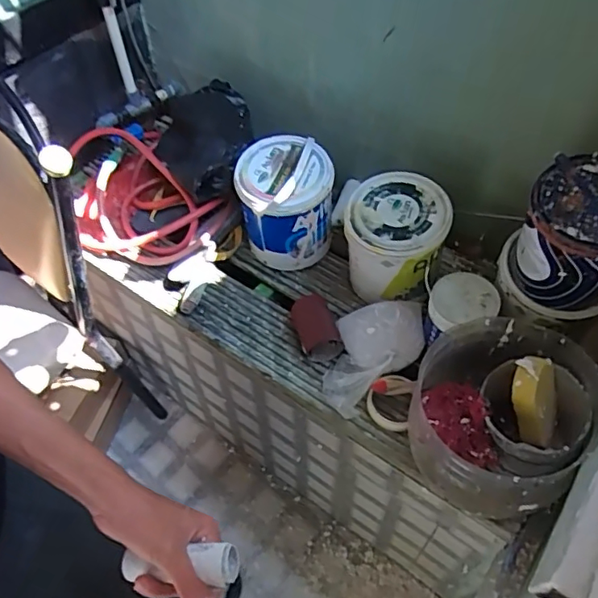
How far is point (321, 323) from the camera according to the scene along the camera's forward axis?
101.2 centimetres

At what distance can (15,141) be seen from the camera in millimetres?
839

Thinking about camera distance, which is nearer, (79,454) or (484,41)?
(79,454)

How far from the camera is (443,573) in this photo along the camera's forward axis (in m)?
1.113

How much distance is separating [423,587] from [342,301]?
26.95 inches

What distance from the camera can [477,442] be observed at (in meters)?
0.764

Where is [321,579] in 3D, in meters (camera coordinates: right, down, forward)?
(0.051, 0.638, 1.269)

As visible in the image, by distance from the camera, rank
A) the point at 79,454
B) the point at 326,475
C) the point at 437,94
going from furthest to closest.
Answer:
the point at 326,475 > the point at 437,94 > the point at 79,454

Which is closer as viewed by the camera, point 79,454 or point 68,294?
point 79,454

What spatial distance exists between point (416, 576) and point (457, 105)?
0.999 m

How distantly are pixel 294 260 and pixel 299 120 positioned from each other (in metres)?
0.324

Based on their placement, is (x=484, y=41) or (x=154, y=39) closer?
(x=484, y=41)

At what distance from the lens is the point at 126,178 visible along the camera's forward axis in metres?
1.231

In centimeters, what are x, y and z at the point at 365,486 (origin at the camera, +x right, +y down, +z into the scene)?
(12.5, 35.3, 104.8)

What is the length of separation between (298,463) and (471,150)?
72.6cm

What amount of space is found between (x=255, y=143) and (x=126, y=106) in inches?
14.37

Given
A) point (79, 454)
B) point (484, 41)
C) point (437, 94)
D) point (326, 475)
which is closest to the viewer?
point (79, 454)

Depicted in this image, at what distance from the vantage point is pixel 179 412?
1499mm

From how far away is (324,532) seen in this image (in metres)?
1.324

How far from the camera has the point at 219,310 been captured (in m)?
1.064

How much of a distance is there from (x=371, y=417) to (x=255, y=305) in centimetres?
31.5

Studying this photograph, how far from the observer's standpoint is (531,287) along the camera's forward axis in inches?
31.98

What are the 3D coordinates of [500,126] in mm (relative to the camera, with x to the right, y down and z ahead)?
(361, -309, 1001)
